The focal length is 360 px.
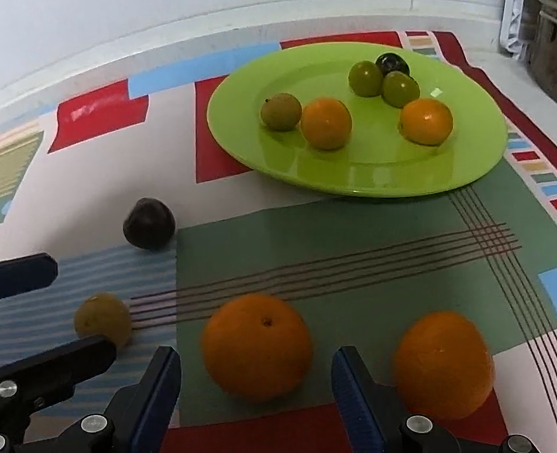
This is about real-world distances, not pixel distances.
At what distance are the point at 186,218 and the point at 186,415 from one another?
115 millimetres

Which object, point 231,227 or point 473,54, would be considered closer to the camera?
point 231,227

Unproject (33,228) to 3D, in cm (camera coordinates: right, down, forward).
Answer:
(-18.0, -0.2, 22.1)

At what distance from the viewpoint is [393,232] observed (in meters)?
0.186

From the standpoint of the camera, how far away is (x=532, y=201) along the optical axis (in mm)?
193

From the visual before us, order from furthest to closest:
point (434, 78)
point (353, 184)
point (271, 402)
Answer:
point (434, 78), point (353, 184), point (271, 402)

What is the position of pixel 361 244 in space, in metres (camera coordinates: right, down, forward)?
(0.043, 0.009, 0.183)

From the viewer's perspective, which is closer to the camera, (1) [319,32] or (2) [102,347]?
(2) [102,347]

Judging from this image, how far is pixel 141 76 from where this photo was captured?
32.9 centimetres

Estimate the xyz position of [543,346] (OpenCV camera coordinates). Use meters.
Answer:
(0.128, 0.053, 0.132)

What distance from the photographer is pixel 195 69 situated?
13.02 inches

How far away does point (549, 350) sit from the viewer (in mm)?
130

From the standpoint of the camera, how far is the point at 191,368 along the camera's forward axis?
0.478 feet

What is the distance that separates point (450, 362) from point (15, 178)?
36.0 cm

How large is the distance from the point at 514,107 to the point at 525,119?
1.9cm

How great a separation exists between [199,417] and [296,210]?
121mm

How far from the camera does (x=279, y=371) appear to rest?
116 millimetres

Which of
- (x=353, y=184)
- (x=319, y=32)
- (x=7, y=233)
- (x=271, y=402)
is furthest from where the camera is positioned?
(x=319, y=32)

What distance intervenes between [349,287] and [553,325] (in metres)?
0.111

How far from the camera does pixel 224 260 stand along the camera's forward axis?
184 millimetres

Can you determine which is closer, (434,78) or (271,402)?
(271,402)

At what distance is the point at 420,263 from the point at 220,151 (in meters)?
0.153

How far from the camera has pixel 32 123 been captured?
12.81 inches
